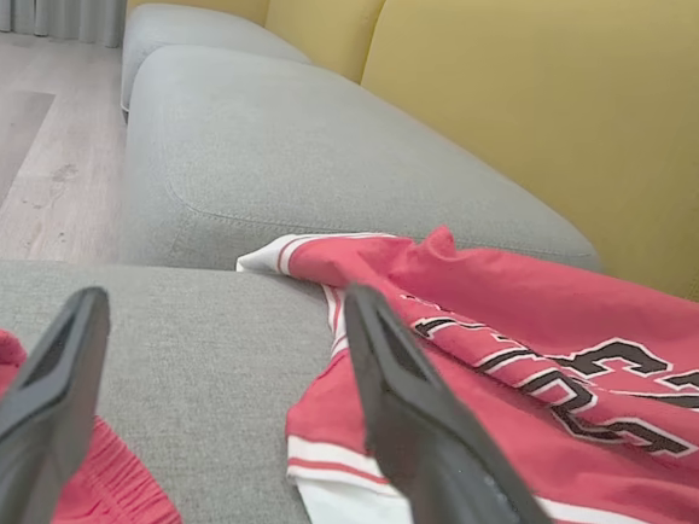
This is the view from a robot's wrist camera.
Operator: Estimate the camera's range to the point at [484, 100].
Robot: 111.9 centimeters
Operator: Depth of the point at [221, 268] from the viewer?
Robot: 58.8 centimeters
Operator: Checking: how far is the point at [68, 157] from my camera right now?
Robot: 148.7 centimeters
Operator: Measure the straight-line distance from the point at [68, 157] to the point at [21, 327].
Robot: 138.6 centimeters
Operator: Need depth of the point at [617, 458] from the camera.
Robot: 28.9 centimeters
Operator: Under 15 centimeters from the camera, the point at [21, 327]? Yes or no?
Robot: no
